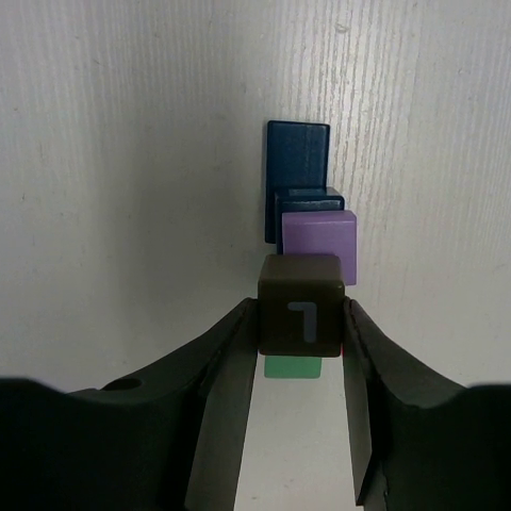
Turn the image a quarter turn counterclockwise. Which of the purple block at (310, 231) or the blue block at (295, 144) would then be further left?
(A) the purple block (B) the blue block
(B)

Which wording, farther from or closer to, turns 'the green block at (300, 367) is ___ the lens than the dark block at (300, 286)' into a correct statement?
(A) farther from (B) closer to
(A)

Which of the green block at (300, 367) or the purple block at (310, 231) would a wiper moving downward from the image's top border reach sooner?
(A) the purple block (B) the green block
(A)

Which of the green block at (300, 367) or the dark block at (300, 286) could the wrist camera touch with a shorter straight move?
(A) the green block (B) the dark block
(B)

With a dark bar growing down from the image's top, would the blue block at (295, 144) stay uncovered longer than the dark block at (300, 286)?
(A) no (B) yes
(A)

